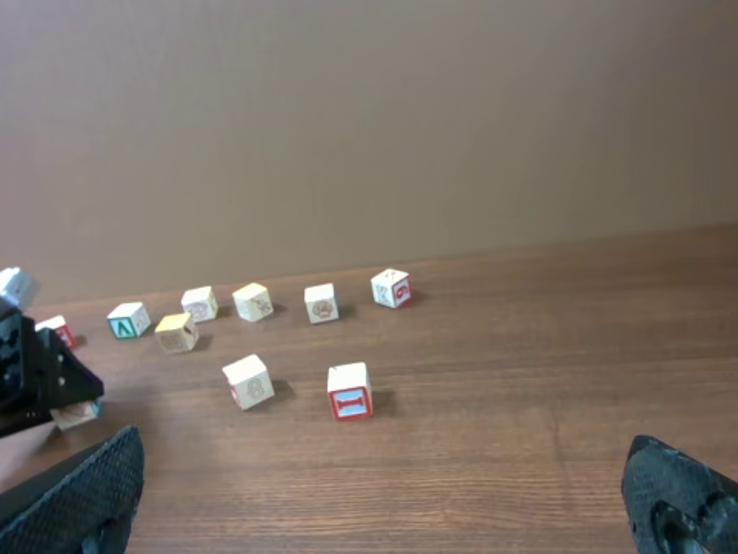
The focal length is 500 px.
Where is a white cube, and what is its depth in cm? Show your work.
Position in the image: (246, 374)
Edges: (239, 360), (258, 402)
Size in the image = sqrt((258 - 239)**2 + (402 - 360)**2) = 46 px
True size ~ 3.9 cm
Distance from the camera = focal length * true size / size in the image = 500 * 3.9 / 46 = 42.4 cm
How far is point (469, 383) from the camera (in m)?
0.400
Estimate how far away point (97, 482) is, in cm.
8.0
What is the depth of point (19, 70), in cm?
56.7
